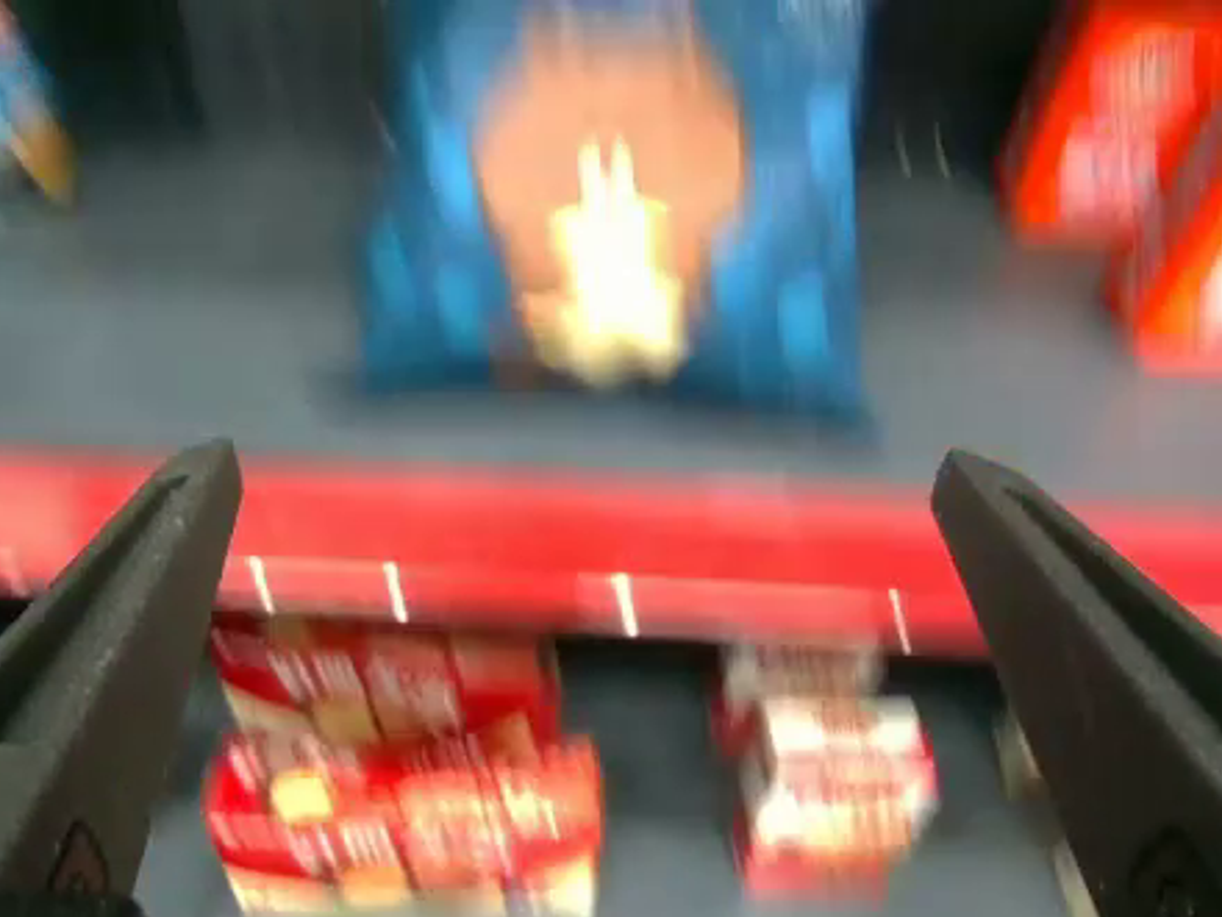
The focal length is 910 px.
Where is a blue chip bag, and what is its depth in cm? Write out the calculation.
Position in the image: (609, 240)
Endpoints: (385, 205), (854, 208)
Size in the image = √((854 − 385)² + (208 − 205)²) = 469 px
True size ≈ 14.9 cm
Depth = focal length × true size / size in the image = 910 × 14.9 / 469 = 28.9 cm
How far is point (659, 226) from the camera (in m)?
0.27
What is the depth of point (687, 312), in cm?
28.4
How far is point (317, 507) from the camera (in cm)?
30.4
